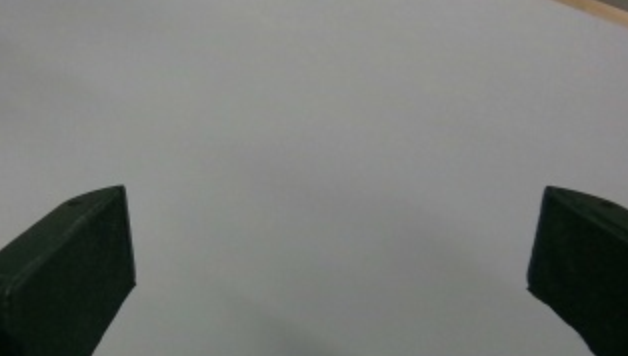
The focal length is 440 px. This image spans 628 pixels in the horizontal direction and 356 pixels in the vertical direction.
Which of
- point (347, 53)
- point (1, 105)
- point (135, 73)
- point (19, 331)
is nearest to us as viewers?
point (19, 331)

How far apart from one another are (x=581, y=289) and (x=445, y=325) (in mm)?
80

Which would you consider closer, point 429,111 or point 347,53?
point 429,111

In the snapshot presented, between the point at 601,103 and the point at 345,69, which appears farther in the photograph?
the point at 601,103

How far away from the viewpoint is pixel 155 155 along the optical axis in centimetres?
18.3

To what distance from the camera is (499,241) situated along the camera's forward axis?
0.19 m

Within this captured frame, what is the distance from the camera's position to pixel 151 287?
0.15 meters

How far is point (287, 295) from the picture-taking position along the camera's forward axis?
6.07 inches

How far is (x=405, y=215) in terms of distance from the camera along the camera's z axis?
0.19 meters

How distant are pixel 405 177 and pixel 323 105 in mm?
57

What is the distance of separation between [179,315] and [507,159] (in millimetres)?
172

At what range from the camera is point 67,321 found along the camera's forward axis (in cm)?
6.8

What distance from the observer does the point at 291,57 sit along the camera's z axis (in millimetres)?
245

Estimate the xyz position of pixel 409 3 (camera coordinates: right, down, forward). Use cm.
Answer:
(6.8, -12.6, 31.3)

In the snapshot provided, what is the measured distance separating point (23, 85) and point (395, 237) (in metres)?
0.18

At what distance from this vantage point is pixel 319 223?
0.18 m

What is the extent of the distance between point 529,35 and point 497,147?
0.444 ft

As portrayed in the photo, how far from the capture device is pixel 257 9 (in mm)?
272

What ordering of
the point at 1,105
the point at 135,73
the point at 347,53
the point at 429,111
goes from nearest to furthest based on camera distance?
1. the point at 1,105
2. the point at 135,73
3. the point at 429,111
4. the point at 347,53

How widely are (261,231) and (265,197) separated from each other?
1.7 centimetres

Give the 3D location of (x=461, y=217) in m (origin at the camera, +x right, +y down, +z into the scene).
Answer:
(0.064, 0.017, 0.193)

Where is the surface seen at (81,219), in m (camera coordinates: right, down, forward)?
(-0.040, 0.007, 0.073)

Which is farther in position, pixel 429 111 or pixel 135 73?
pixel 429 111
